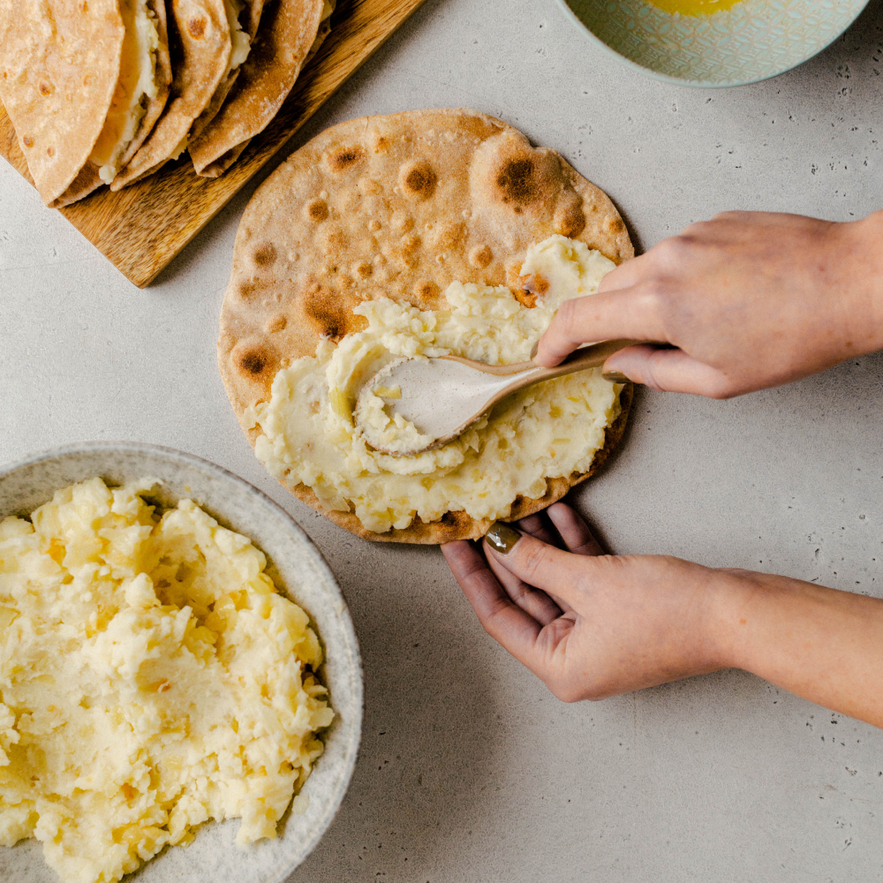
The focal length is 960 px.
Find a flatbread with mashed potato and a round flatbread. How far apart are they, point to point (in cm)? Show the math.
Flatbread with mashed potato: pixel (416, 293), depth ≈ 49.5 cm
Round flatbread: pixel (398, 251), depth ≈ 49.5 cm
Gap across the image ≈ 2.4 cm
Depth gap = 49.5 - 49.5 = 0.0 cm
Straight-line distance = √(gap across the image² + depth gap²) = √(2.4² + 0.0²) = 2.4 cm
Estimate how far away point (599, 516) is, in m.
0.518
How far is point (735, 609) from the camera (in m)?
0.455
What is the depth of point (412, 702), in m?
0.515
